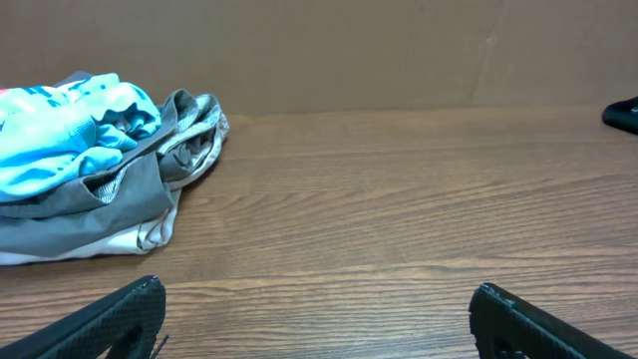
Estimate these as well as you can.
Input: Depth comparison between the point at (260, 300) and the point at (182, 92): which is farther?
Output: Probably the point at (182, 92).
Input: Which is closer to where the photo was taken from, the point at (233, 211) or the point at (314, 179)?
Output: It looks like the point at (233, 211) is nearer.
Input: Checking: how far is the point at (476, 70) from my camera right now?
Output: Roughly 23.3 inches from the viewpoint.
Input: How far from the camera would you say the point at (102, 107) is?
Output: Looks like 12.4 inches.
Input: What's the camera's distance to the point at (86, 226)?
Output: Approximately 10.4 inches.
Input: Distance, the point at (86, 226) to the point at (476, 70)?
Output: That's roughly 24.7 inches.
